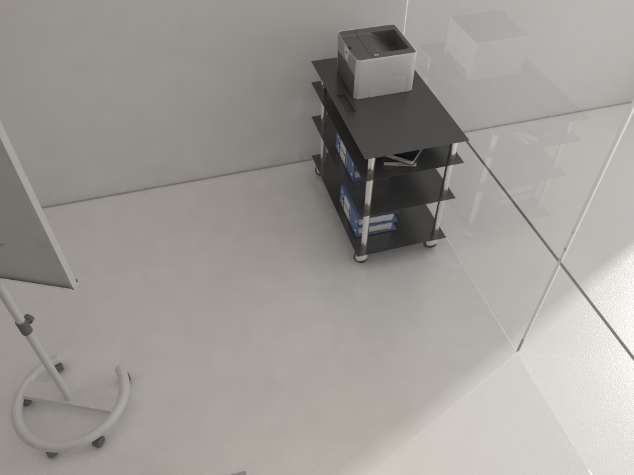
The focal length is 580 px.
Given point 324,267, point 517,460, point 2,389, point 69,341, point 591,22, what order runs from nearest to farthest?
point 591,22, point 517,460, point 2,389, point 69,341, point 324,267

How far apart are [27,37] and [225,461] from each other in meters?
2.41

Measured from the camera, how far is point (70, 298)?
332 cm

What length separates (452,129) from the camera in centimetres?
303

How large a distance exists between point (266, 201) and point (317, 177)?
0.42 meters

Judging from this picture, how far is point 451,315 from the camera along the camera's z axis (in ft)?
10.7

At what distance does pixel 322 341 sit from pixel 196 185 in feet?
5.08

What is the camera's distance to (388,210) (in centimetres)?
318

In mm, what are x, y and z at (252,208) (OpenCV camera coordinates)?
(-429, -193, 3846)

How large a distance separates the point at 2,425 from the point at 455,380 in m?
2.25

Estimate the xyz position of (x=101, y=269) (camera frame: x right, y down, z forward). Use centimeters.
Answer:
(-130, 19, 347)

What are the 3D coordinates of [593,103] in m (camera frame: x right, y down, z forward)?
(1.02, -0.50, 2.14)

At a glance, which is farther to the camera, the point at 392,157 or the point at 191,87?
the point at 191,87

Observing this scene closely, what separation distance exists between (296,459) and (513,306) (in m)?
1.35

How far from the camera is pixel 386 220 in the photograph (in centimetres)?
345

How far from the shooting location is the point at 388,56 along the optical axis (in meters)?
3.08

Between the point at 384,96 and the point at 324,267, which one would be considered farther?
the point at 324,267

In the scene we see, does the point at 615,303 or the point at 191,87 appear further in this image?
the point at 191,87

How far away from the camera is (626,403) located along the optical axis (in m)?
2.30

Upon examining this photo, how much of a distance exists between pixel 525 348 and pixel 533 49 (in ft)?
4.86

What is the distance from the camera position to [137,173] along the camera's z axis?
3.87 meters

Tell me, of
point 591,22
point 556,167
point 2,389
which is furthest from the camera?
point 2,389

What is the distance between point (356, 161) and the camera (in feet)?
10.1
